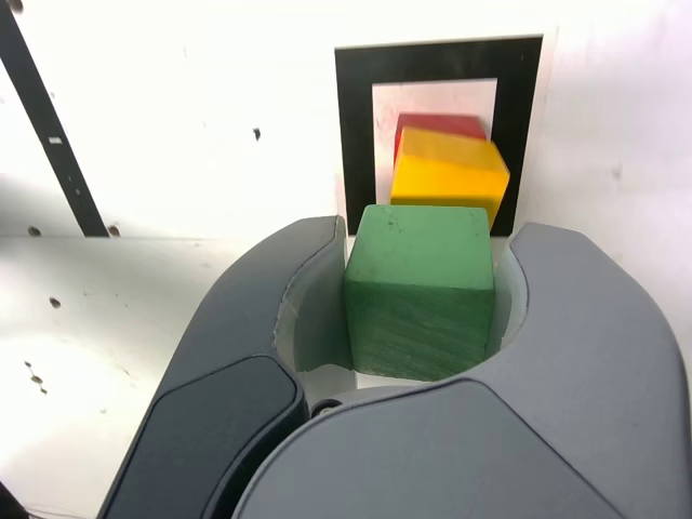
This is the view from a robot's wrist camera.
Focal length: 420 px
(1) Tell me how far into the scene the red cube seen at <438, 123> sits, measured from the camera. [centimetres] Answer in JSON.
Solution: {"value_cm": 21.9}
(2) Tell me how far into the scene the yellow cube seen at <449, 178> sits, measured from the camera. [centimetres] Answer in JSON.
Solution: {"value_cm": 15.3}
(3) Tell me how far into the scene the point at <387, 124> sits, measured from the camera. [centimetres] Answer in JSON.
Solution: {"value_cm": 22.5}
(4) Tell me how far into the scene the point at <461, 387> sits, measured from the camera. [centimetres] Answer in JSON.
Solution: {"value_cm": 6.2}
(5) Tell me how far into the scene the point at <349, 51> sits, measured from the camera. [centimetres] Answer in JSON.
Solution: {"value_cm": 20.8}
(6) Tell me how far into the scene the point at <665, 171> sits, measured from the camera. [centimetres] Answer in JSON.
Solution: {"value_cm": 21.6}
